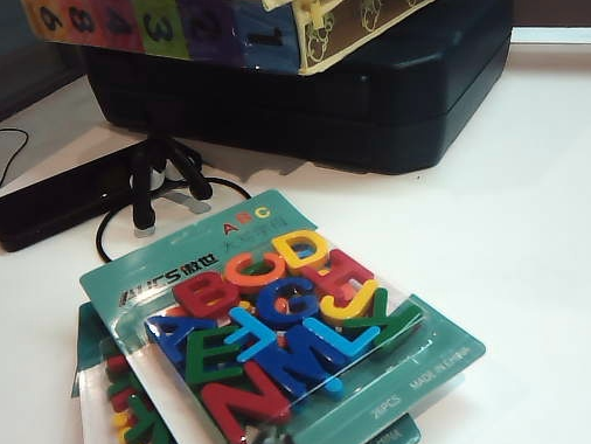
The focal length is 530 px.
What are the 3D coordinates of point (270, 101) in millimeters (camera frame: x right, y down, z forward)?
(-20, -98, 437)

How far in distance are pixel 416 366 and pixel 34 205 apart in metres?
0.33

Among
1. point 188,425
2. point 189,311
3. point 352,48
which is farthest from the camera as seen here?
point 352,48

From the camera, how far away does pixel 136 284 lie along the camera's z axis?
29.0 centimetres

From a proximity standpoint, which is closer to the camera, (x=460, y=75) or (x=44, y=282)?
(x=44, y=282)

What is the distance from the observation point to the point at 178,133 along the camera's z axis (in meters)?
0.52

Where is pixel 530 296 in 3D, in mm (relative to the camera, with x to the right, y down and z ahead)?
(133, 42, 292)

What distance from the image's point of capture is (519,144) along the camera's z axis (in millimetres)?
442

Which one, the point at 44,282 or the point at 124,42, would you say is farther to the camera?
the point at 124,42

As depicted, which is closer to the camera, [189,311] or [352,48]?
[189,311]

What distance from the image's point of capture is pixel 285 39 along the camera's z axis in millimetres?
358

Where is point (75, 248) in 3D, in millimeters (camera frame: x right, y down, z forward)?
(-156, 19, 386)

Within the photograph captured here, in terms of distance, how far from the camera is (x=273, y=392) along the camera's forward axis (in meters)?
0.21

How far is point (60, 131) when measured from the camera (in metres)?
0.66

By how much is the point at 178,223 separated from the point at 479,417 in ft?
0.83

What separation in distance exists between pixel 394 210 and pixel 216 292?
16.6cm

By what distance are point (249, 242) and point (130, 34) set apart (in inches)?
8.88

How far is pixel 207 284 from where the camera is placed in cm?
27.2

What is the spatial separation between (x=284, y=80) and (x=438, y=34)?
0.410 ft

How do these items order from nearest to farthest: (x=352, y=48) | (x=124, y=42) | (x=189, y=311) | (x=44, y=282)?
1. (x=189, y=311)
2. (x=44, y=282)
3. (x=352, y=48)
4. (x=124, y=42)

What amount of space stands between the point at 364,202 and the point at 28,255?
0.24 meters

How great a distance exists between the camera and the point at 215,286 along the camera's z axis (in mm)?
268

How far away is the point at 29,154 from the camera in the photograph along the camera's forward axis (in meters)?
0.61
